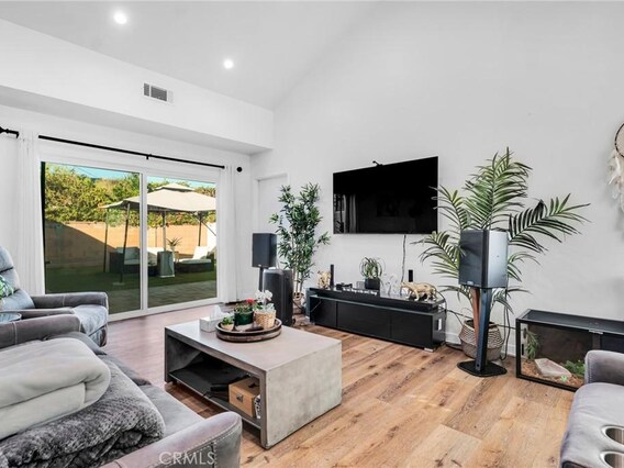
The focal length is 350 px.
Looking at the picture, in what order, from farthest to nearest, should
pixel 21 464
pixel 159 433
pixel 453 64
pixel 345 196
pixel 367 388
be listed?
pixel 345 196, pixel 453 64, pixel 367 388, pixel 159 433, pixel 21 464

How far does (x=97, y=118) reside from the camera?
12.6ft

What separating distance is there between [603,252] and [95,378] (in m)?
3.50

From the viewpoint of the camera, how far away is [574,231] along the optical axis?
116 inches

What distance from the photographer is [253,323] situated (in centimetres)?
236

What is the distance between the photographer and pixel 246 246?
18.7 feet

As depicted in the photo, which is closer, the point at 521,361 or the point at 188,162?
the point at 521,361

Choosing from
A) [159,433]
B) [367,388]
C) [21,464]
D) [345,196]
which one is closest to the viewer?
[21,464]

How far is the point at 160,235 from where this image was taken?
15.9 feet

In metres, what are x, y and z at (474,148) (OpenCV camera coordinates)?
(1.60, -0.84, 3.46)

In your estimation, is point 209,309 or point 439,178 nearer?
point 439,178

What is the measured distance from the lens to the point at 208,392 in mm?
2239

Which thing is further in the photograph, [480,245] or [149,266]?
[149,266]

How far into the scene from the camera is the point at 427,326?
3300 mm

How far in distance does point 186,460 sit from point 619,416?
1534mm

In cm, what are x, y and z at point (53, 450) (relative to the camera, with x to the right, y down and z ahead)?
(-59, 49, 78)

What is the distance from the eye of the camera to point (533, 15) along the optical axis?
311cm

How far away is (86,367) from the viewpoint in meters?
0.88

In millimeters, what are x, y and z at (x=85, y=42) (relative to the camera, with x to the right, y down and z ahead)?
(-2261, -1909, 3424)

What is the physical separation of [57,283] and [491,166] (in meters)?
4.82

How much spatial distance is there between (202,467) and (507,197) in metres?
3.03

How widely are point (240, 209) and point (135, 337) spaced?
257 cm

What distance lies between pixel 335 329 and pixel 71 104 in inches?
143
